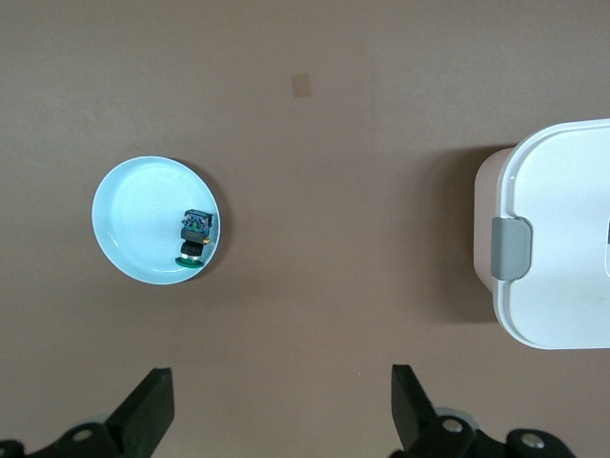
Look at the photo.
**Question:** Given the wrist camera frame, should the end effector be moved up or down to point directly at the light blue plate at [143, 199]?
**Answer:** up

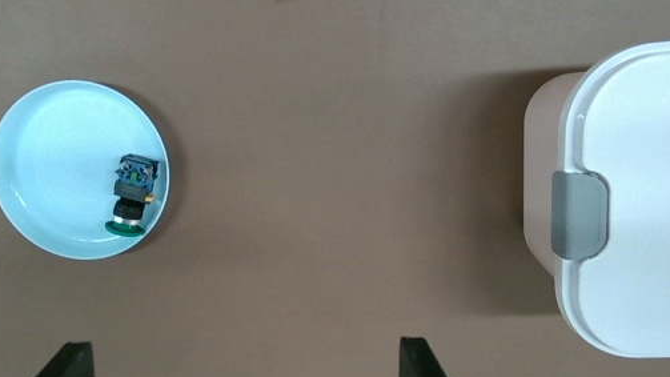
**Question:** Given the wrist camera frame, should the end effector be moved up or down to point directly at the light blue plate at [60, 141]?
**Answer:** up

